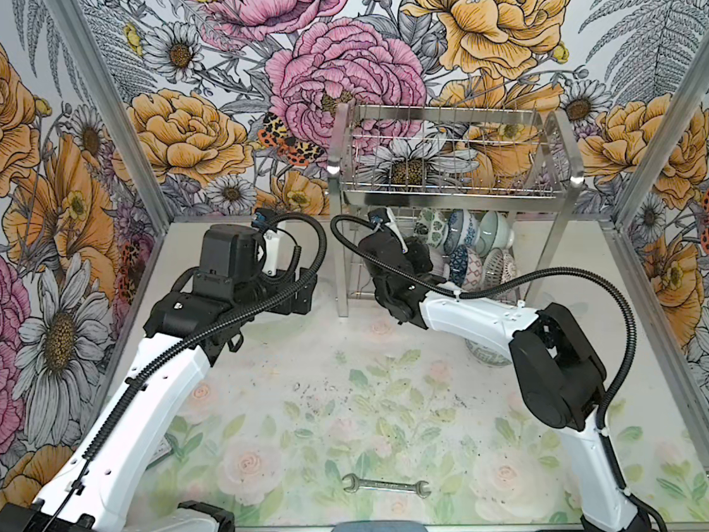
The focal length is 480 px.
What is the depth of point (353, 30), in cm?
90.8
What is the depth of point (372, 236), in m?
0.80
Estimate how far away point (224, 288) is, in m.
0.56
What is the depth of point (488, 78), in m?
0.98
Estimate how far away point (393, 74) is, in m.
0.98
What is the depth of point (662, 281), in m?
1.12
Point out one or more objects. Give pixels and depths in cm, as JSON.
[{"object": "blue floral porcelain bowl", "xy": [470, 224], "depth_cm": 105.3}, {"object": "mint green glazed bowl", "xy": [494, 231], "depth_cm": 105.2}, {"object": "steel open-end wrench", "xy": [357, 482], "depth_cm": 82.2}]
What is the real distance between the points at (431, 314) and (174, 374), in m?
0.37
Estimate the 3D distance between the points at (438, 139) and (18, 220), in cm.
80.7
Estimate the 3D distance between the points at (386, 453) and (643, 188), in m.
0.89
